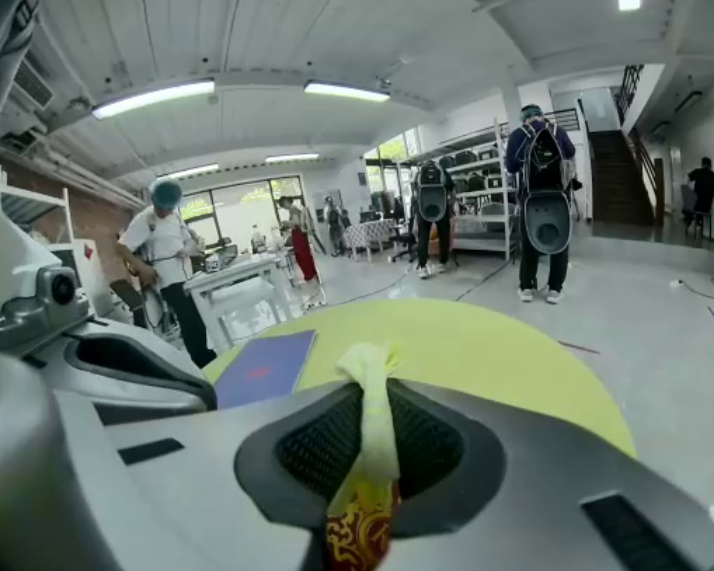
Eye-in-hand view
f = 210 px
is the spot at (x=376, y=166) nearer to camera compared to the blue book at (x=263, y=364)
nope
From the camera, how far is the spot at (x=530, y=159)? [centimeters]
Maybe 109.1 cm.
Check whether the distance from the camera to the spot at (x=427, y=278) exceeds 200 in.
nope
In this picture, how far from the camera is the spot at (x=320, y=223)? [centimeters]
Approximately 582.2 cm.
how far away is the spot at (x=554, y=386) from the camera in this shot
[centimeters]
Roughly 17.2 cm from the viewpoint.
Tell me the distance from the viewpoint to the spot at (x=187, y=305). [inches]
Roughly 51.0 in.
